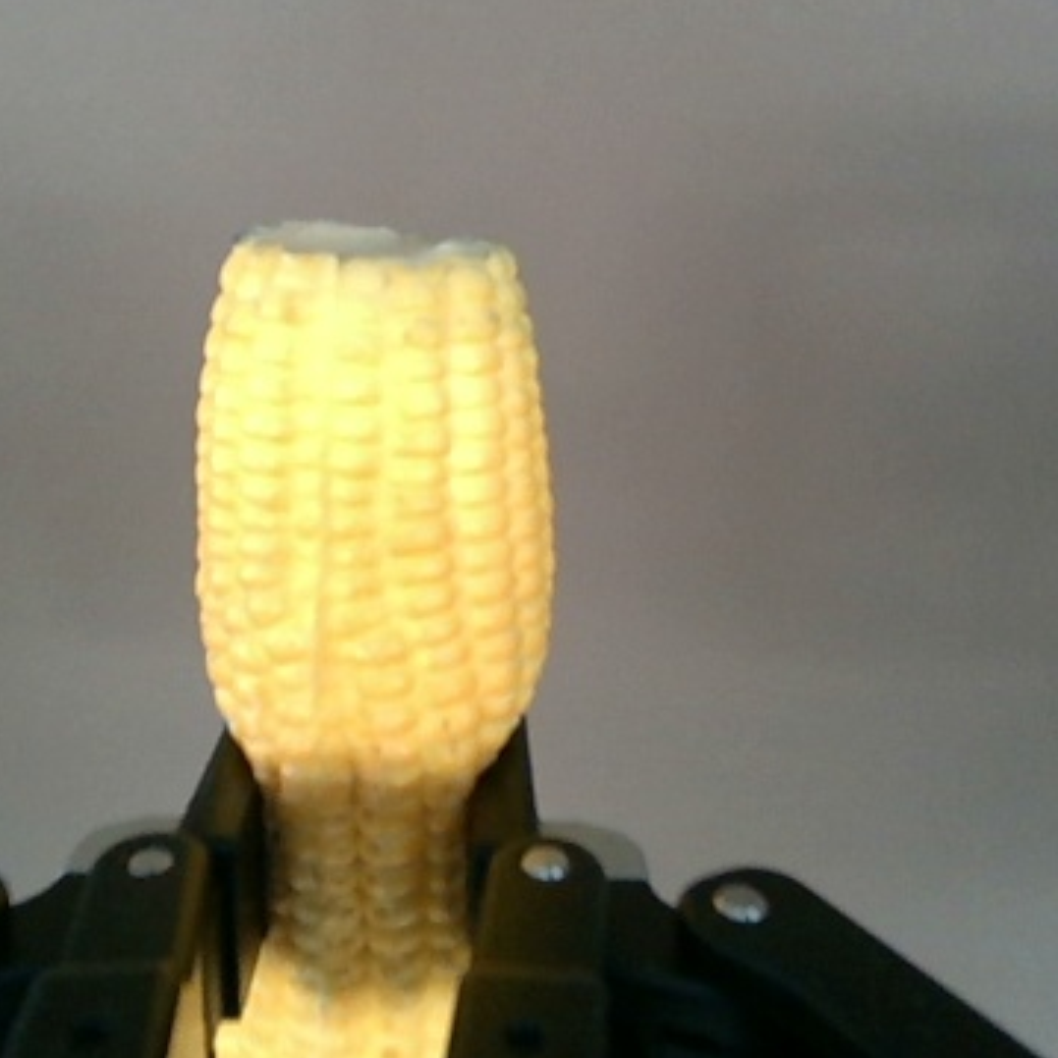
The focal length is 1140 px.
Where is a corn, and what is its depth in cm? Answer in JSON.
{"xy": [375, 549], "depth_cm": 12.6}
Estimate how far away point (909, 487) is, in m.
0.407
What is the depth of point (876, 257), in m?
0.380
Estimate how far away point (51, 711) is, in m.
0.468
